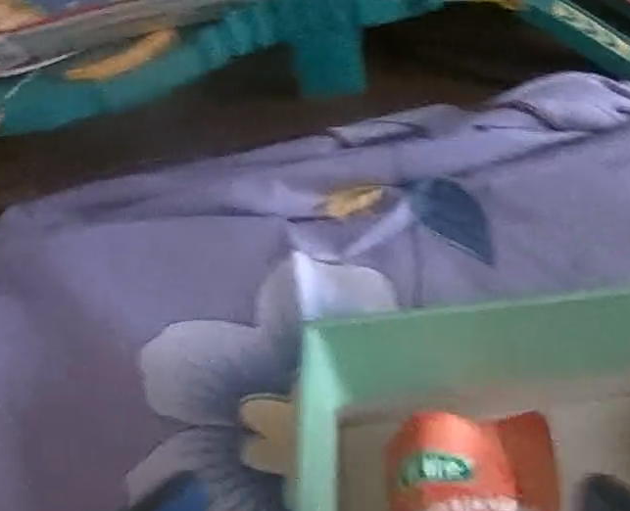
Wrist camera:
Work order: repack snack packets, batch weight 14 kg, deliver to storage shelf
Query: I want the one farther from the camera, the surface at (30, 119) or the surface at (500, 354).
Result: The surface at (30, 119).
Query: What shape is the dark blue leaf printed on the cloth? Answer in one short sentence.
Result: The leaf is a pointed oval.
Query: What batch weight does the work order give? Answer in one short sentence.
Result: The batch weight is 14 kg.
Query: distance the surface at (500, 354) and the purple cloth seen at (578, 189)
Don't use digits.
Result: Thirteen centimetres.
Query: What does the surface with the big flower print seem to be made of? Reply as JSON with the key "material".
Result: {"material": "fabric"}
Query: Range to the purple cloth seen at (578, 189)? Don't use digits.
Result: Thirty-three centimetres.
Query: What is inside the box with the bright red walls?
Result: The box is green; it holds an orange packet.
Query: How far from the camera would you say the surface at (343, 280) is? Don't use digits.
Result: Thirty-two centimetres.
